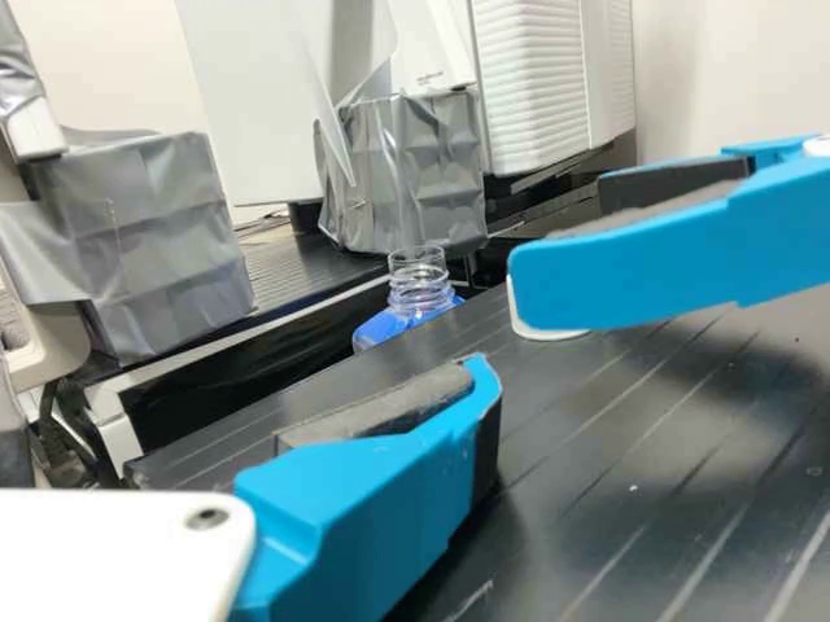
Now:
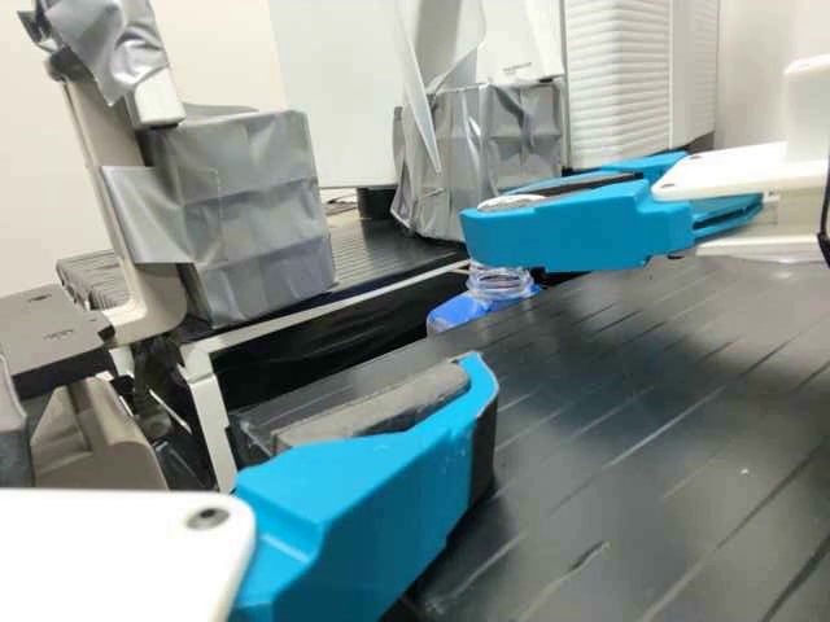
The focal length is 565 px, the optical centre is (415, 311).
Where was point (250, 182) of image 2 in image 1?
[150, 209]
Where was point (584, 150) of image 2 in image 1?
[503, 156]
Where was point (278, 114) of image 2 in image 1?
[176, 137]
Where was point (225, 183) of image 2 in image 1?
[120, 213]
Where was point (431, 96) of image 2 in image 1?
[345, 109]
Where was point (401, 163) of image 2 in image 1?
[325, 177]
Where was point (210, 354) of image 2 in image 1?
[120, 393]
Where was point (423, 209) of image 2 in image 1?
[348, 222]
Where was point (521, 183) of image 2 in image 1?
[442, 192]
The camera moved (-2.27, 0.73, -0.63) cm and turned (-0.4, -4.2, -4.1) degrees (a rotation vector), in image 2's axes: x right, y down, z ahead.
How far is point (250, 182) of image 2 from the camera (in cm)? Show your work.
Same point in image 1: (150, 209)
Lens distortion: small
Corrected for the turn = (150, 209) rotated by (0.4, 4.2, 4.1) degrees = (206, 191)
Parallax in x = 206 - 250 = -44 px
Pixels from centre = 206 - 415 = -209 px
Depth = (focal length * move right - pixels from centre * move ahead) / parallax = (565 * (-2.27) - (-209) * (-0.63)) / (-44) = (-1282.55 - 131.67) / (-44) = -1414.22 / (-44) = 32.1 cm
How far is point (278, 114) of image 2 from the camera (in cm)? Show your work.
Same point in image 1: (176, 137)
Lens distortion: small
Corrected for the turn = (176, 137) rotated by (0.4, 4.2, 4.1) degrees = (236, 123)
Parallax in x = 236 - 278 = -42 px
Pixels from centre = 236 - 415 = -179 px
Depth = (focal length * move right - pixels from centre * move ahead) / parallax = (565 * (-2.27) - (-179) * (-0.63)) / (-42) = (-1282.55 - 112.77) / (-42) = -1395.32 / (-42) = 33.2 cm
